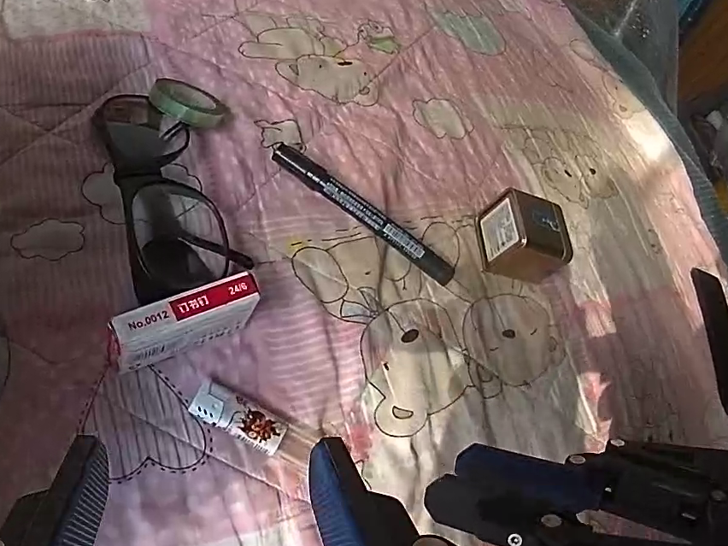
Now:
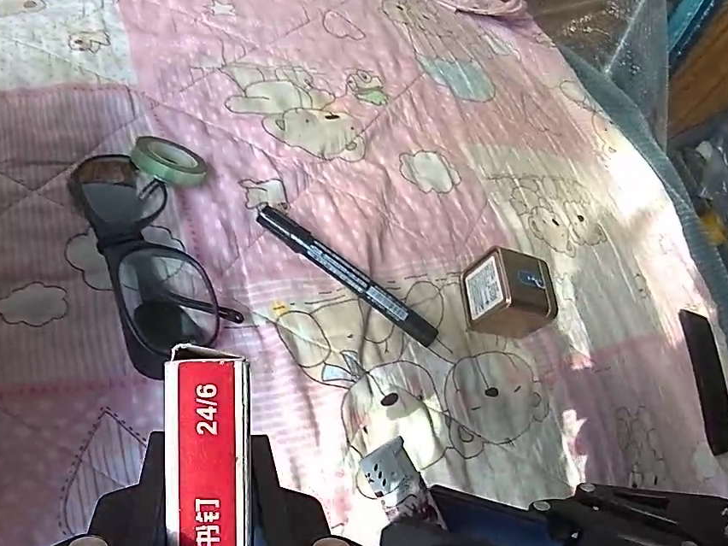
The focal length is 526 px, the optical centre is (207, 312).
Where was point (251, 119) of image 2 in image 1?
[265, 63]
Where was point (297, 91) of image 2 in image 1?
[310, 39]
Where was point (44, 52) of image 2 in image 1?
[56, 2]
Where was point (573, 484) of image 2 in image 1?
[593, 431]
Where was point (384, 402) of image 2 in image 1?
[403, 339]
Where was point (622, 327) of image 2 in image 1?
[635, 279]
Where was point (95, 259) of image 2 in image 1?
[112, 194]
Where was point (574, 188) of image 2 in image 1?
[586, 142]
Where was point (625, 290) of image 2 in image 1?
[637, 243]
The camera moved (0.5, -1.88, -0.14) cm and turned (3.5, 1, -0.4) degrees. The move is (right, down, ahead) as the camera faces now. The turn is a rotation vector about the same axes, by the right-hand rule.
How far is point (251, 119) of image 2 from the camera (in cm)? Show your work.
Same point in image 1: (265, 63)
Lens distortion: too large to triangulate
Depth ≈ 36.7 cm
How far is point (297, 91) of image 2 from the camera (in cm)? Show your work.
Same point in image 1: (310, 39)
Lens distortion: too large to triangulate
Depth ≈ 39.4 cm
